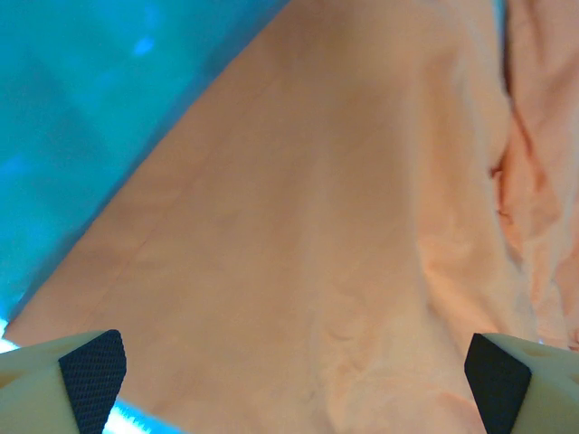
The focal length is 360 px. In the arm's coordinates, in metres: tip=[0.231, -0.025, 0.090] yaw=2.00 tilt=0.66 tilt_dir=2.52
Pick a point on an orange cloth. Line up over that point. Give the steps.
Orange cloth: pixel (355, 208)
Where the gripper would land: (196, 253)
Gap right in the picture ≈ 0.094 m
Gap up in the picture ≈ 0.012 m
Picture right, in the arm's axes = (cos(yaw), sin(yaw)) = (cos(2.00), sin(2.00)) = (-0.416, 0.909)
Picture up, in the arm's axes = (-sin(yaw), cos(yaw)) = (-0.909, -0.416)
Move = gap right × picture right + gap up × picture up = 0.094 × (-0.416, 0.909) + 0.012 × (-0.909, -0.416) = (-0.050, 0.080) m
Target = tip + move = (0.231, -0.025) + (-0.050, 0.080) = (0.181, 0.055) m
Length of the move = √((-0.050)² + 0.080²) = 0.094 m
Lined up to begin with (within 0.02 m)? 0.094 ≥ 0.02, so no
